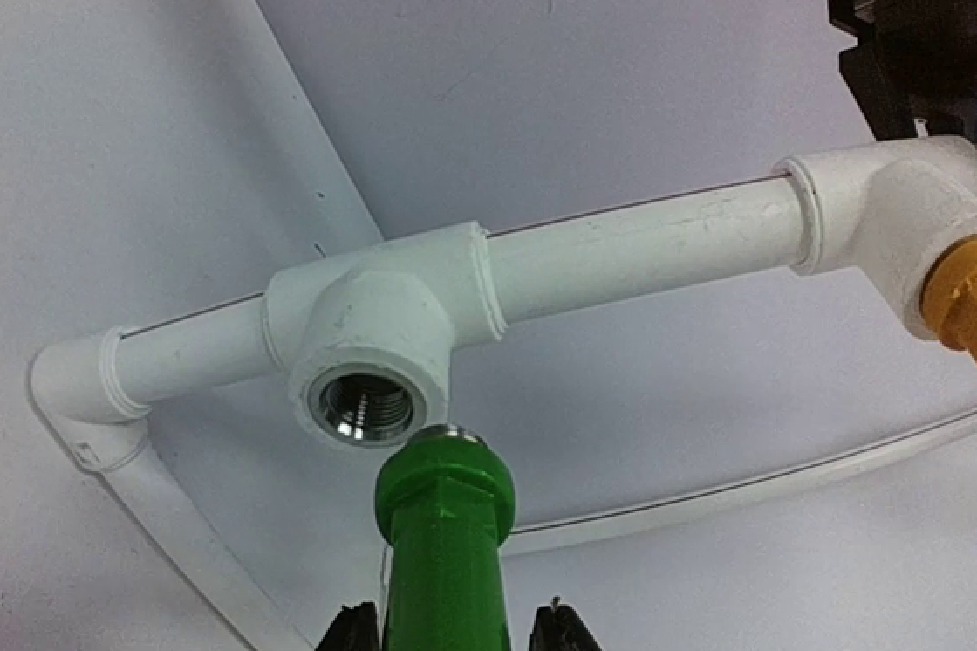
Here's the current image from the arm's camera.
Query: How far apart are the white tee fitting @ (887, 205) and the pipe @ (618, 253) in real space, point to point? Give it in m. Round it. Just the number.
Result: 0.08
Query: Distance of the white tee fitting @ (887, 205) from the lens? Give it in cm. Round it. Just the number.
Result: 13
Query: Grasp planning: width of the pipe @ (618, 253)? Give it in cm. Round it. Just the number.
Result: 2
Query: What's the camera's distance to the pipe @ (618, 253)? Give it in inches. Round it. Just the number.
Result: 6
